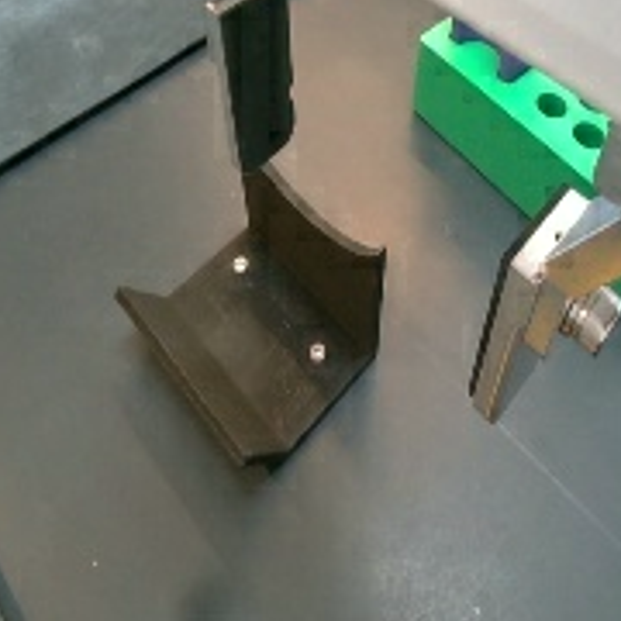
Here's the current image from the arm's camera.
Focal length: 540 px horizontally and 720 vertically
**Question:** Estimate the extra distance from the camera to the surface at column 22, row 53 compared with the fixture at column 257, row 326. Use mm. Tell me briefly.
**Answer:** Roughly 92 millimeters.

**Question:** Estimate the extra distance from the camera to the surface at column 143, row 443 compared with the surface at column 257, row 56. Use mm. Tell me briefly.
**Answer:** Roughly 158 millimeters.

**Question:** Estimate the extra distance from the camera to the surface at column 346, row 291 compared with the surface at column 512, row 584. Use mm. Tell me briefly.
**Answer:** Roughly 51 millimeters.

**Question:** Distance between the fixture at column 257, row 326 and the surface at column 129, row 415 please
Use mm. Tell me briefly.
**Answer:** It comes to 88 millimeters.

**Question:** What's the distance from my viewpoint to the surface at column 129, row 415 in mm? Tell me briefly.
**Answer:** Estimated at 330 millimeters.

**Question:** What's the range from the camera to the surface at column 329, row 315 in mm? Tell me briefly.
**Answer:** Somewhere near 348 millimeters.

